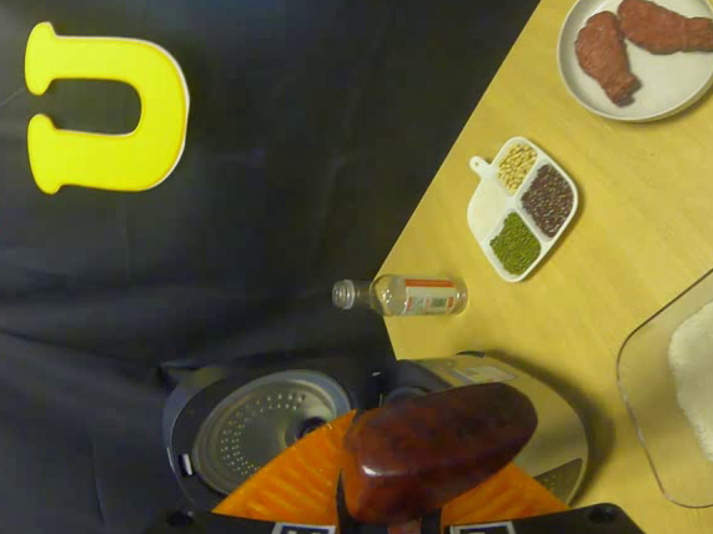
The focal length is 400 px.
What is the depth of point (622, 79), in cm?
33.3
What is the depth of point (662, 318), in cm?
29.4
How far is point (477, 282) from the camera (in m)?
0.574
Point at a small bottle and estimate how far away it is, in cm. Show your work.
Pixel: (400, 296)
Edge pixels: (332, 295), (466, 295)
Size in the image = 466 - 332 = 134 px
Physical size ≈ 19.4 cm
Distance from the camera = focal length × physical size / size in the image = 400 × 19.4 / 134 = 57.9 cm
